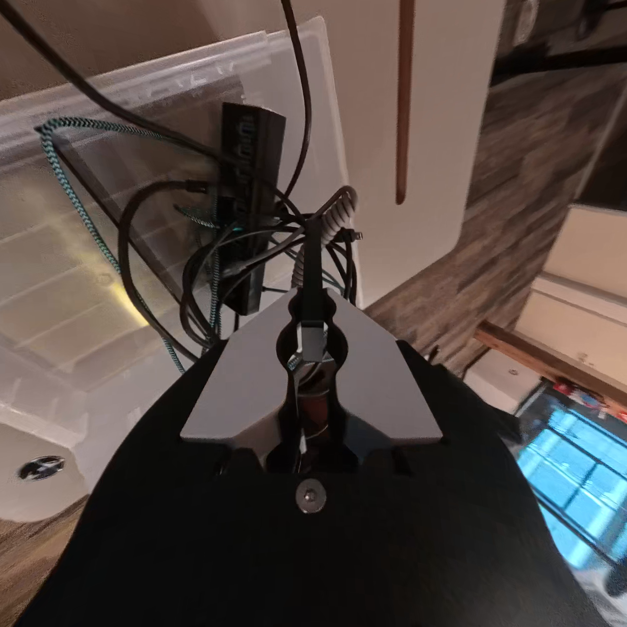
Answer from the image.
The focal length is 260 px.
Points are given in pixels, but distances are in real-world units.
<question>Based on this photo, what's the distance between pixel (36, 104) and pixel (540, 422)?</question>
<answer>5.529 meters</answer>
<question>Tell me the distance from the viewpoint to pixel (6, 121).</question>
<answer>0.100 meters</answer>
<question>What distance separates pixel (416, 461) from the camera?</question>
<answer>0.059 meters</answer>
